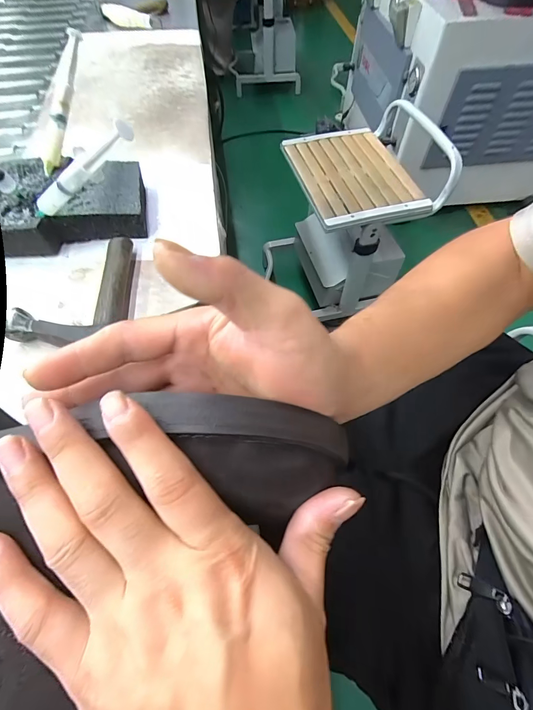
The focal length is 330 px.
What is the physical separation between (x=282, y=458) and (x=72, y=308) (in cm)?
26.1

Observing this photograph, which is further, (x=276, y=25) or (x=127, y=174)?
(x=276, y=25)

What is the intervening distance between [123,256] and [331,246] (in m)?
0.866

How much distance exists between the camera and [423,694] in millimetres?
273

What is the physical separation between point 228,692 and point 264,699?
1.4cm

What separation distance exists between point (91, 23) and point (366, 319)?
0.978 m

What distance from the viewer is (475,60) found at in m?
1.005

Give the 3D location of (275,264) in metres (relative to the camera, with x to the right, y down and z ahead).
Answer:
(0.035, -0.338, 1.239)

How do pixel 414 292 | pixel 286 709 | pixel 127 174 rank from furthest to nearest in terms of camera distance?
pixel 127 174 → pixel 414 292 → pixel 286 709

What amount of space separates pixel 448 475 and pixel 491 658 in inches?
5.11

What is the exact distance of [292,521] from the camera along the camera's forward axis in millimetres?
162

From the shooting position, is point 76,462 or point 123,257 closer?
point 76,462

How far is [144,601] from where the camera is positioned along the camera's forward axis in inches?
5.10

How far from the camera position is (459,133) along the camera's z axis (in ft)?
3.829

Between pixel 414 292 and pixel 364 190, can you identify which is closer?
pixel 414 292

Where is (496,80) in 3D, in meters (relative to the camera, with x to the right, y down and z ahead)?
(0.720, -0.858, 1.040)

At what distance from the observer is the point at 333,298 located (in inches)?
41.83

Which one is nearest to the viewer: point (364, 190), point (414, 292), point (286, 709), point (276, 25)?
point (286, 709)

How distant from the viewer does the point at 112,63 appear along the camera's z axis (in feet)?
1.911

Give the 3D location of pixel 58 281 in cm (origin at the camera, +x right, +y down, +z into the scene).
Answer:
(-20.8, -7.4, 33.2)

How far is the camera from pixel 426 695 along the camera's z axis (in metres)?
0.271

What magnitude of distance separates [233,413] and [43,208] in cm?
30.3

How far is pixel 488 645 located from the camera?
0.779ft
